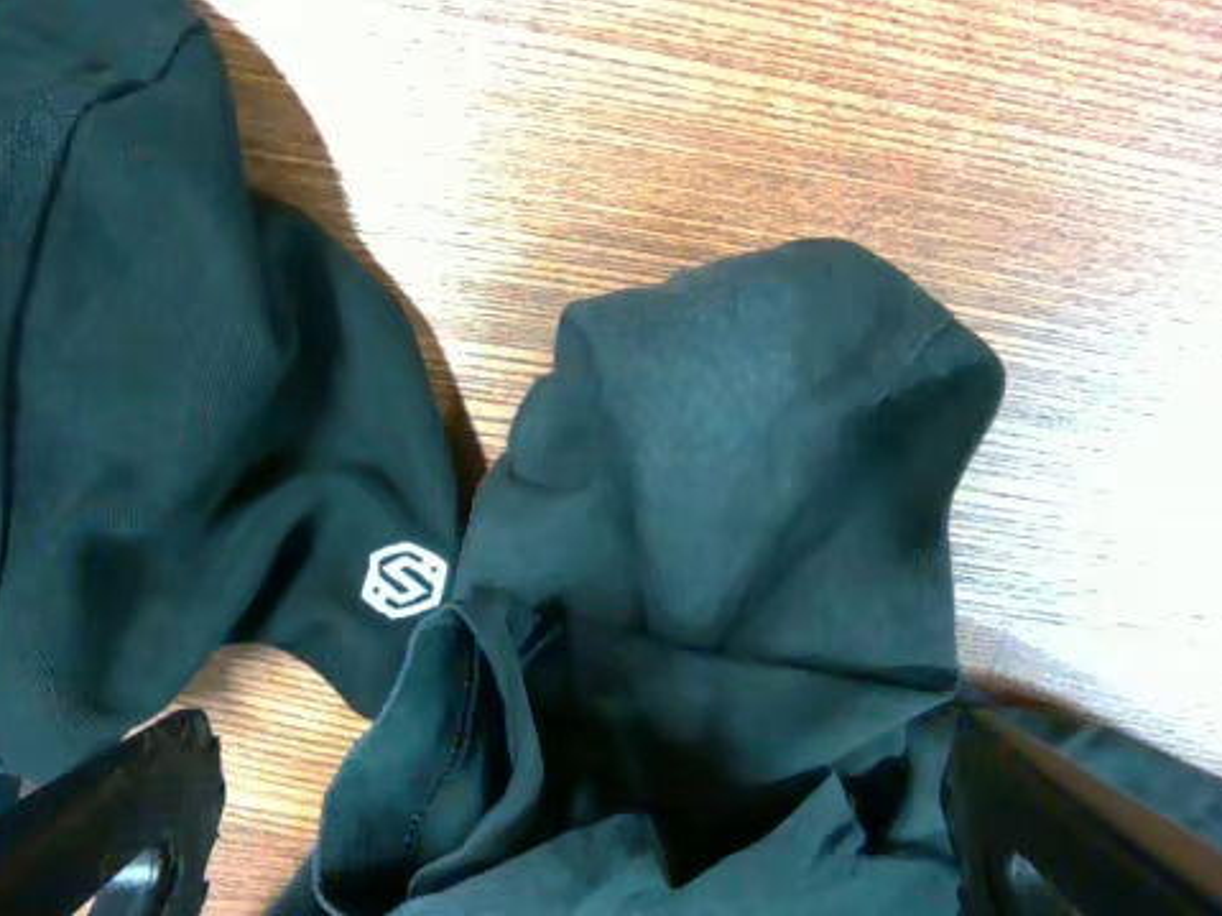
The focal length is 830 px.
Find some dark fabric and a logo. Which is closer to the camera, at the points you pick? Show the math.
Dark fabric: pixel (108, 432), depth: about 15.6 cm
Logo: pixel (401, 588), depth: about 18.0 cm
Comparison: 15.6 < 18.0
Closer to the camera: dark fabric
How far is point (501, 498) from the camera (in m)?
0.181
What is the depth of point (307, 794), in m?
0.217
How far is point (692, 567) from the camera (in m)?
0.177
